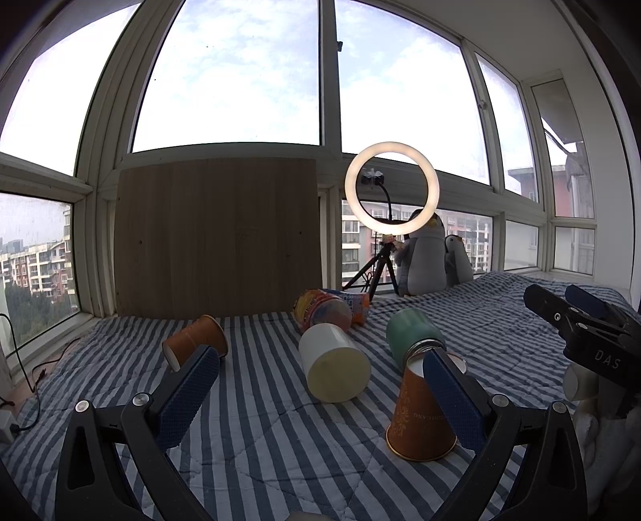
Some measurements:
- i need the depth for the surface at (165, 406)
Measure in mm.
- 61 millimetres
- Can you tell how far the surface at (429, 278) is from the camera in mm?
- 711 millimetres
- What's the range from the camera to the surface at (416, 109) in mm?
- 758 millimetres
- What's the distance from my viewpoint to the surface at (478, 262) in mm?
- 996 millimetres
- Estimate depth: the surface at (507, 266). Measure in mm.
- 1082 millimetres
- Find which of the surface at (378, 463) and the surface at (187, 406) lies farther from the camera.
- the surface at (378, 463)
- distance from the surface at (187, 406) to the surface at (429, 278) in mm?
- 744 millimetres
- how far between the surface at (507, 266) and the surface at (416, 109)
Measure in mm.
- 948 millimetres
